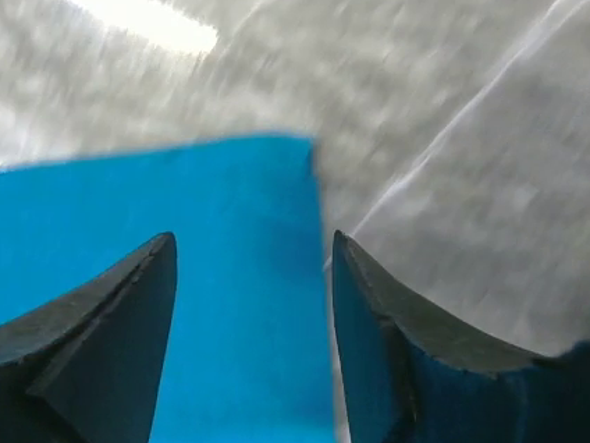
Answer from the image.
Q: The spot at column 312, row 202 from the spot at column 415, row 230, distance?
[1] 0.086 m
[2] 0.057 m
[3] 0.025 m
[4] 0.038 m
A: 4
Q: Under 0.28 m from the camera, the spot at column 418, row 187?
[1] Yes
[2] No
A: 1
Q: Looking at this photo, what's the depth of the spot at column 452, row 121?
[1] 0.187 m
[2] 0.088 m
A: 1
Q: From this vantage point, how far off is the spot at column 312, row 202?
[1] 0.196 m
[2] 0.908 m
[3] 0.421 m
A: 1
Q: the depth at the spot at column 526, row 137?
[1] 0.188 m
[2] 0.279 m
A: 1
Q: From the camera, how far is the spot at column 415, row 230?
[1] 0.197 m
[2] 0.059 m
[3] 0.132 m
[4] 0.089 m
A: 1
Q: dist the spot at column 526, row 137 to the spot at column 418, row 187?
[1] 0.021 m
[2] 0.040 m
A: 2
